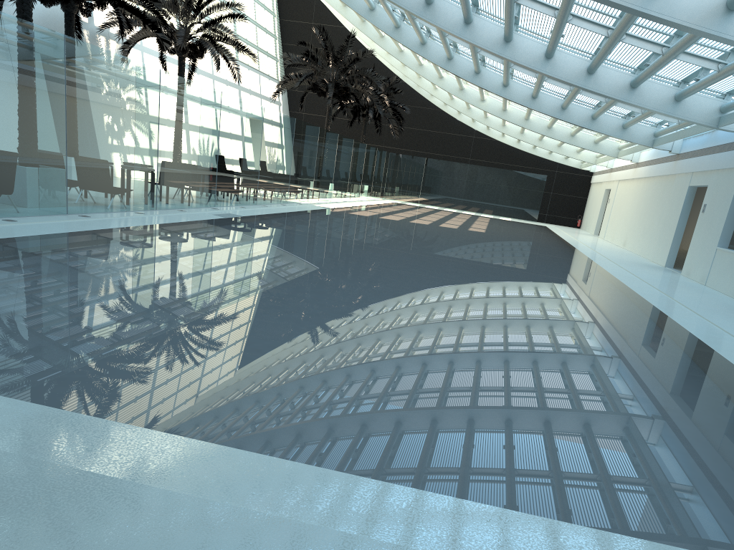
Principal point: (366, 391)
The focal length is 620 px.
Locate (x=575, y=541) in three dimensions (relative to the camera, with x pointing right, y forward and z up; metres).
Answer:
(0.91, 2.74, -0.66)

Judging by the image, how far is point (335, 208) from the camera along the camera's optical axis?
74.4ft

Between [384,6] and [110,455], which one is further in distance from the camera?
[384,6]

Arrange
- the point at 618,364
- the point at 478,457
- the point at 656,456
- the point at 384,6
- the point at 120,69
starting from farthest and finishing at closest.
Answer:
the point at 384,6, the point at 120,69, the point at 618,364, the point at 656,456, the point at 478,457

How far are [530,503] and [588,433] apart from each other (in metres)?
1.27

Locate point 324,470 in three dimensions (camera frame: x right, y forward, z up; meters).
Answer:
(-0.21, 3.04, -0.39)

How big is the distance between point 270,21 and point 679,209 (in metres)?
28.1

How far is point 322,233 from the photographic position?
13.7m

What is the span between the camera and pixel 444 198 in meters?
37.2

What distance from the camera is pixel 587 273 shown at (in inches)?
543

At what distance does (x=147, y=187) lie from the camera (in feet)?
40.8

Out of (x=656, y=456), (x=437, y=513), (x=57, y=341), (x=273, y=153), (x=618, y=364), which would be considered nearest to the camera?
(x=437, y=513)

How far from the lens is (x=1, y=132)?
28.2ft

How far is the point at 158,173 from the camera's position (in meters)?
12.7

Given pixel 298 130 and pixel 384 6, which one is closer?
pixel 384 6

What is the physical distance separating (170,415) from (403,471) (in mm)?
1308

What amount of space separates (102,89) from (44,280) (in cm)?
625

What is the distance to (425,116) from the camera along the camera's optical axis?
122ft

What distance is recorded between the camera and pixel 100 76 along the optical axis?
10.4 m

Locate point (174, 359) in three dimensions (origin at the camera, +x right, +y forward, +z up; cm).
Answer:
(-132, 429, 22)

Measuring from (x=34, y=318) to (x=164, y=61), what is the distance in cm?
2140

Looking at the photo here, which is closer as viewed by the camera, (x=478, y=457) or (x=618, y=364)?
(x=478, y=457)

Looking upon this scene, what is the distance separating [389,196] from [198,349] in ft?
116
